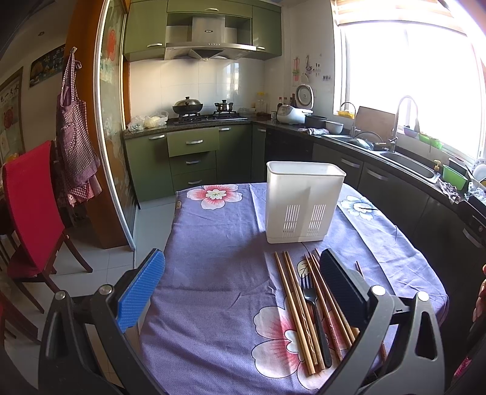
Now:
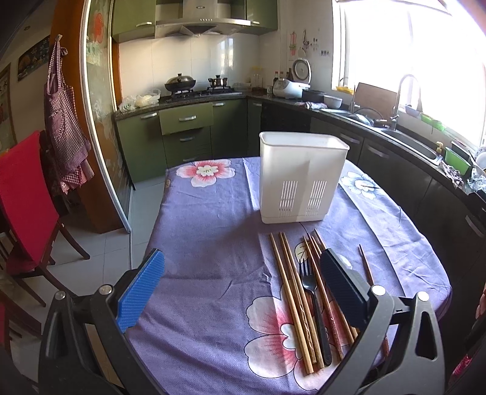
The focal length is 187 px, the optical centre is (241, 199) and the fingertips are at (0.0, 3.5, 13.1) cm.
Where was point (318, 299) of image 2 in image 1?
[319, 308]
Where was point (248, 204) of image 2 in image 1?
[255, 226]
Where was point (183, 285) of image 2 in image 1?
[196, 296]
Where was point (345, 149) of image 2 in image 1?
[342, 176]
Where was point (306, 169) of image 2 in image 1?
[307, 195]
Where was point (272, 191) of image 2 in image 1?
[277, 214]
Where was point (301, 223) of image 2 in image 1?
[303, 243]
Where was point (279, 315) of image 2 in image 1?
[283, 322]
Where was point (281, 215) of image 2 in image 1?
[285, 236]
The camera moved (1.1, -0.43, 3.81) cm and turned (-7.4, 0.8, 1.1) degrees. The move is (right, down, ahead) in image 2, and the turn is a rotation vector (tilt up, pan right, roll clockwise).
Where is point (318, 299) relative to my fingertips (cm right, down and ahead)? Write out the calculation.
In image 1: (319, 308)
Lens distortion: too large to triangulate
Depth ≈ 22.5 cm
Right of the camera ≈ 11.2 cm
Down from the camera ≈ 14.4 cm
Offset = (right, down, depth) - fingertips = (11.2, 14.4, 22.5) - (0.0, 3.5, 13.1) = (11.2, 10.9, 9.4) cm
Would closing now pinch that exact spot? no
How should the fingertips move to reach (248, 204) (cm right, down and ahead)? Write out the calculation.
In image 1: (255, 226)
Lens distortion: small
With the camera's turn undone = (255, 226) rotated by (7.4, -0.8, -1.1) degrees = (253, 201)
Parallax in x = 253 - 248 = 5 px, too small to triangulate
Depth ≈ 39.8 cm
Right of the camera ≈ 1.6 cm
Down from the camera ≈ 1.2 cm
Offset = (right, down, depth) - fingertips = (1.6, 1.2, 39.8) - (0.0, 3.5, 13.1) = (1.6, -2.3, 26.7) cm
Would closing now pinch that exact spot? no
